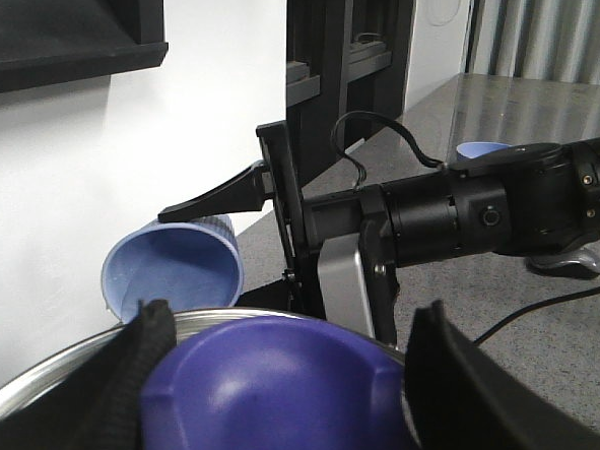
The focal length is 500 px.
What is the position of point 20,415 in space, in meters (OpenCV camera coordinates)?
(-0.038, 0.026, 0.070)

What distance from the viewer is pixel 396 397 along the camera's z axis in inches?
4.25

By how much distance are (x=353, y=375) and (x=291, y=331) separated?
0.018m

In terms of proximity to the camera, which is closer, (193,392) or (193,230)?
(193,392)

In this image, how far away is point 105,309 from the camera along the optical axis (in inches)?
22.92

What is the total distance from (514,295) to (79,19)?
621mm

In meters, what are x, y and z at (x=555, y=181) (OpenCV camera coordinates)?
(0.147, -0.025, 0.291)

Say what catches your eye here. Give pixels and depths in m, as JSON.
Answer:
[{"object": "rounded purple-blue lid knob", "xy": [274, 390], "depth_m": 0.112}]

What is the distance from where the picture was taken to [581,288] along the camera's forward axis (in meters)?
0.723

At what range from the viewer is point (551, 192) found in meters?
0.292

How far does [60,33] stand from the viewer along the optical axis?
386 millimetres

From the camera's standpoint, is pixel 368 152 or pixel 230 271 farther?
pixel 368 152

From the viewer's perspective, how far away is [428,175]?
1.054 ft

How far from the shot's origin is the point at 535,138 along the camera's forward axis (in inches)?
56.92

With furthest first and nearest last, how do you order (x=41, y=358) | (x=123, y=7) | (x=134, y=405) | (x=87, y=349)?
(x=41, y=358)
(x=123, y=7)
(x=87, y=349)
(x=134, y=405)

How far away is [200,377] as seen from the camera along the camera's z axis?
10.6 cm

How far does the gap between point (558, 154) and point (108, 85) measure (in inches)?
16.43

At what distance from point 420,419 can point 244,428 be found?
37 millimetres
